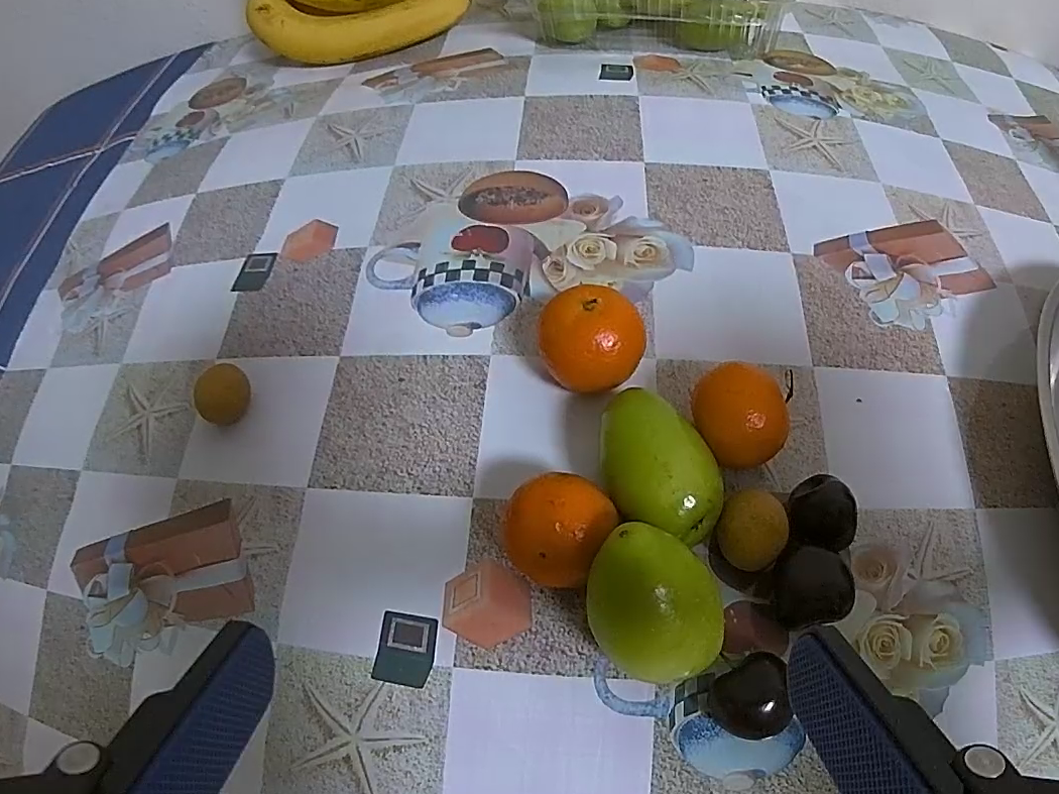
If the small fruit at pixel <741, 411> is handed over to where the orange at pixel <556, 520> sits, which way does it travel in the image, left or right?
Left.
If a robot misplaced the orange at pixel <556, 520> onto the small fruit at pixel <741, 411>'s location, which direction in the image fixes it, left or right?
Left.
